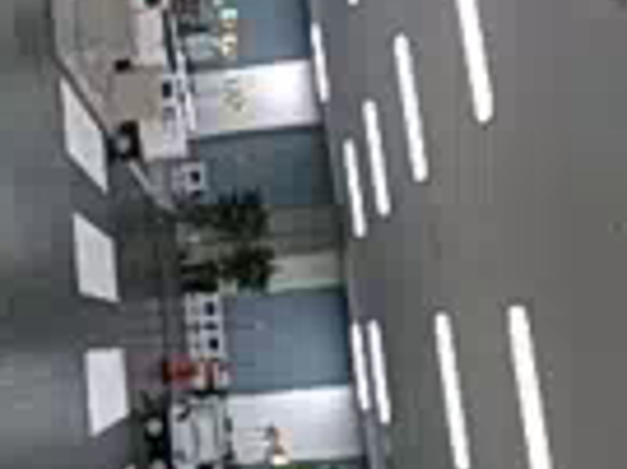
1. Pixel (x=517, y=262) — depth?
6.39m
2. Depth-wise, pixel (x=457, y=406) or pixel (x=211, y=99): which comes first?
pixel (x=457, y=406)
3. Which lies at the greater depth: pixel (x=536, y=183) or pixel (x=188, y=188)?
pixel (x=188, y=188)
